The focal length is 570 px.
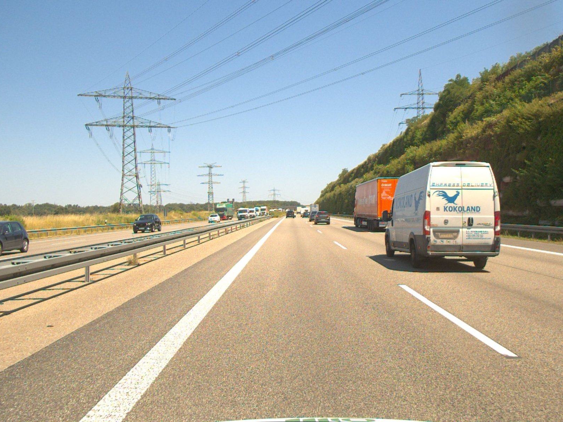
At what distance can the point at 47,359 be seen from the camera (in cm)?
597

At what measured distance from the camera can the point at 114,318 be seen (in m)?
8.23

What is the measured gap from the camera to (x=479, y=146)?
51471mm

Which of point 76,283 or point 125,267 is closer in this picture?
point 76,283

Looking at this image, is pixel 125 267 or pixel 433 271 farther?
pixel 125 267

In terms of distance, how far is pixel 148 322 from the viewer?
26.0 ft

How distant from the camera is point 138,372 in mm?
5517

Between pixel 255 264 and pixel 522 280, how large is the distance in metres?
7.29

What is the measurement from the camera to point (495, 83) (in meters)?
63.6

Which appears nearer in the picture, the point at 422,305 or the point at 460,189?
the point at 422,305

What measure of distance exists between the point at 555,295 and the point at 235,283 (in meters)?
6.31

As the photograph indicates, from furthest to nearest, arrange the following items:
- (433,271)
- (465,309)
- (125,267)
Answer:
(125,267) > (433,271) > (465,309)

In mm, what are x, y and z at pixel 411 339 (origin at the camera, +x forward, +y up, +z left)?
(6924, -1502, -1598)

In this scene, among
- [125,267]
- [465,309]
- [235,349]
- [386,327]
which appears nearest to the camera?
[235,349]

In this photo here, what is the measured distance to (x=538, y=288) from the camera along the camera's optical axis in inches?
448

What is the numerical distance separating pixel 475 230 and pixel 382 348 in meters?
7.66

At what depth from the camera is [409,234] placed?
16.4m

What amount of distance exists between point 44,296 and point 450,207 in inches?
349

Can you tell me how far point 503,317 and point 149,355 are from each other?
5138mm

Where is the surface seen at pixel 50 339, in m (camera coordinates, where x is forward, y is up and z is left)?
(6.93, -1.47, 2.78)

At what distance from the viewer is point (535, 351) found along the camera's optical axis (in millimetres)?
6223

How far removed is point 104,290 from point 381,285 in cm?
568

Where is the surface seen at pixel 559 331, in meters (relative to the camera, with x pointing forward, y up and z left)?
(7.22, -1.48, -3.58)
